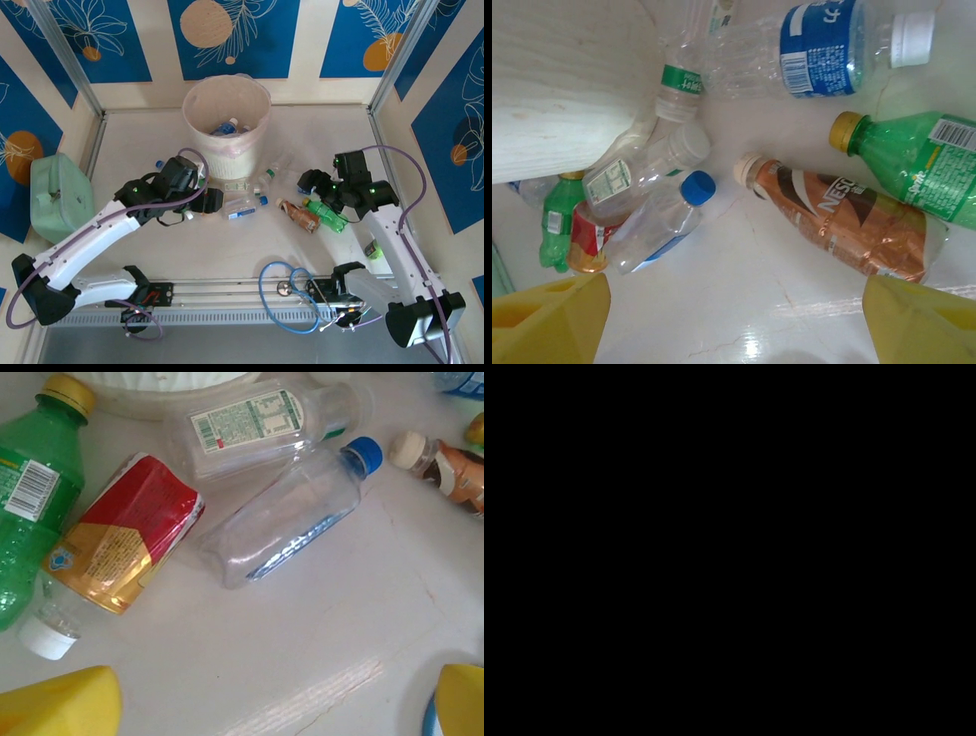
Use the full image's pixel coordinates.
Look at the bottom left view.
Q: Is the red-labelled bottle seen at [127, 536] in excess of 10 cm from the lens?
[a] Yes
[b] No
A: [a]
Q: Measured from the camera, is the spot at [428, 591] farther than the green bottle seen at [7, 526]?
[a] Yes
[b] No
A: [a]
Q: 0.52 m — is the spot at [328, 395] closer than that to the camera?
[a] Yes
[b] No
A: [a]
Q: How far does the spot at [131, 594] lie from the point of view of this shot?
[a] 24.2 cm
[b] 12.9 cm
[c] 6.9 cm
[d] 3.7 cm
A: [a]
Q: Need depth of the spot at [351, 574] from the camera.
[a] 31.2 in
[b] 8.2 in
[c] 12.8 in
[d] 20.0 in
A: [c]
